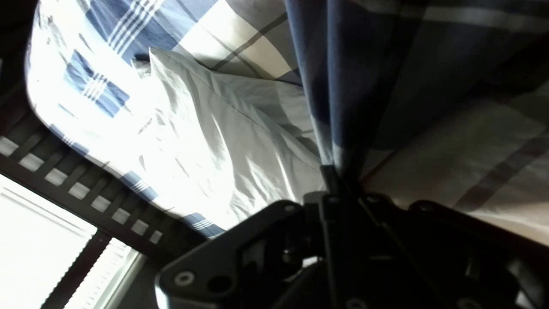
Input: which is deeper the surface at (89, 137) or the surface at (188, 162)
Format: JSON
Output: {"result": "surface at (89, 137)"}
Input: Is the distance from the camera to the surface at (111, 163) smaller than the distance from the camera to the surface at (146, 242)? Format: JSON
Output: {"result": true}
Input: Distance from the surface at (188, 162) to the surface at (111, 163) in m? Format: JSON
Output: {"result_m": 0.935}
